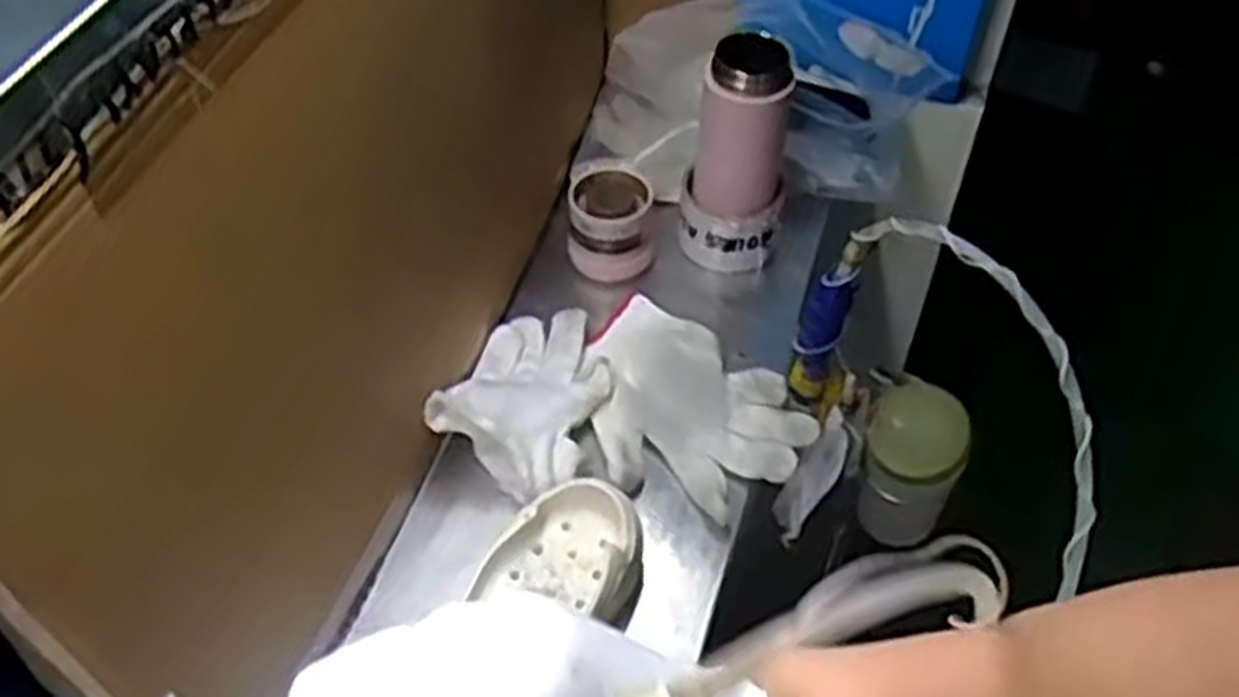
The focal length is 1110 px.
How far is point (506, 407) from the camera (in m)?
0.74
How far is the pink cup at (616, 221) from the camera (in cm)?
87.6
